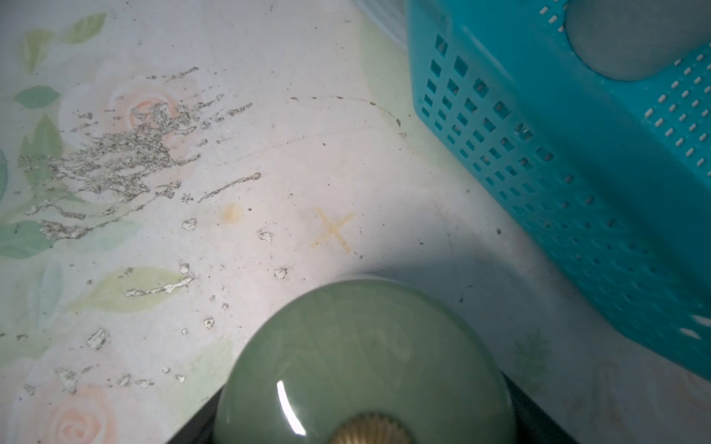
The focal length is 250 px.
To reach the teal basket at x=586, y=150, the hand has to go right.
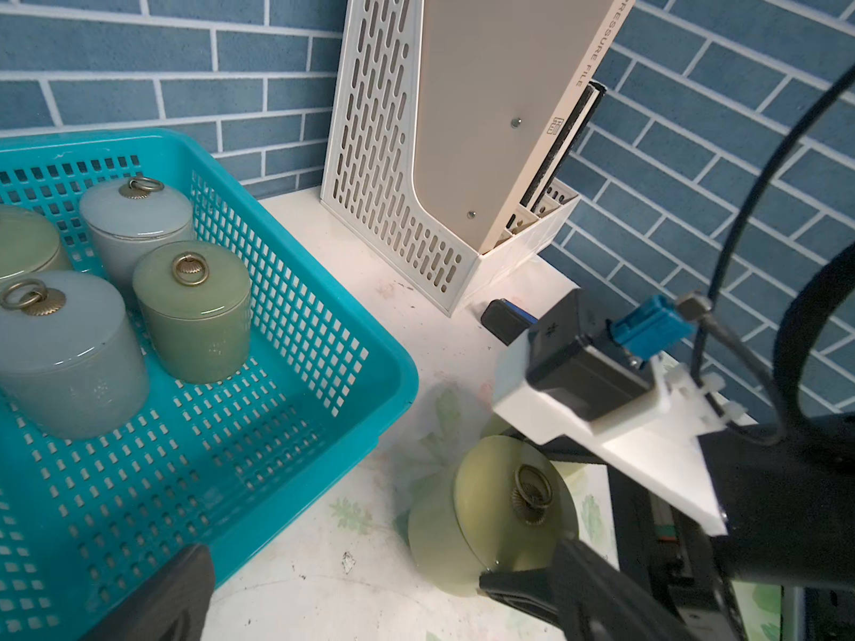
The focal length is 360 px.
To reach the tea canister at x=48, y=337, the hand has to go left.
